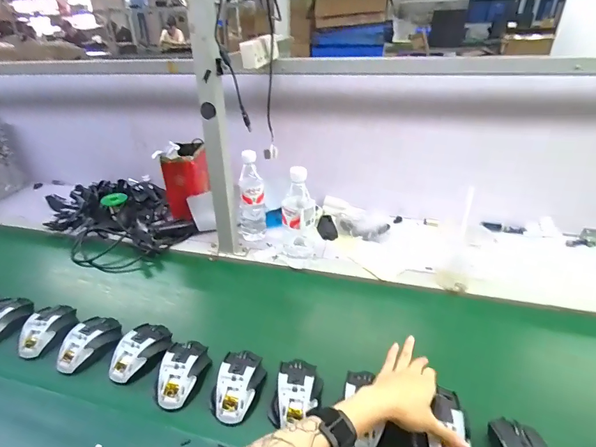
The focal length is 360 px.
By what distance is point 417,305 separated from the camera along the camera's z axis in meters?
0.900

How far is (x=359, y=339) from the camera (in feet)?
2.983

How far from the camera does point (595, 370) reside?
0.708 metres

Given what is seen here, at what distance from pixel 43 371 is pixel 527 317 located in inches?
36.80

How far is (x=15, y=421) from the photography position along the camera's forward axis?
0.497 meters

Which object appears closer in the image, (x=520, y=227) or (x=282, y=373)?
(x=282, y=373)

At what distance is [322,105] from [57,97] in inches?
39.30

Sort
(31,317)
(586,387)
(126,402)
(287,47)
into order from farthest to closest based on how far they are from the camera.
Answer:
(287,47), (586,387), (31,317), (126,402)

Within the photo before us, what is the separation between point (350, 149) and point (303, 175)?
0.296 meters

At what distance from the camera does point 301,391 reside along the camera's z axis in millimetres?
524

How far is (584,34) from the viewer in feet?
2.893

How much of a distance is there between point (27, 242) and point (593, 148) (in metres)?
1.730

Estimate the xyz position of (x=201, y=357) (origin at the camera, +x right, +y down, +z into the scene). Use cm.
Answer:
(-15.9, 22.1, 58.5)

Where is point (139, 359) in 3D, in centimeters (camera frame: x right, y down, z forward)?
(-25.9, 22.2, 57.2)

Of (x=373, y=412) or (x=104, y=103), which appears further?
(x=104, y=103)

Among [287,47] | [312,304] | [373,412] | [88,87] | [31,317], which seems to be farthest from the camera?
[88,87]

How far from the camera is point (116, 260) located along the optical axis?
879mm

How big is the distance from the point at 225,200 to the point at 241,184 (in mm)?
71

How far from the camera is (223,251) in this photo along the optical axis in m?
0.859

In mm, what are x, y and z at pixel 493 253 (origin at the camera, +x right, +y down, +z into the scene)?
(442, 69, 868)

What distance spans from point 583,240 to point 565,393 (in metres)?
0.379

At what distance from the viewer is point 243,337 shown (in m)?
0.871

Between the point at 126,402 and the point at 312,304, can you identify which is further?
the point at 312,304
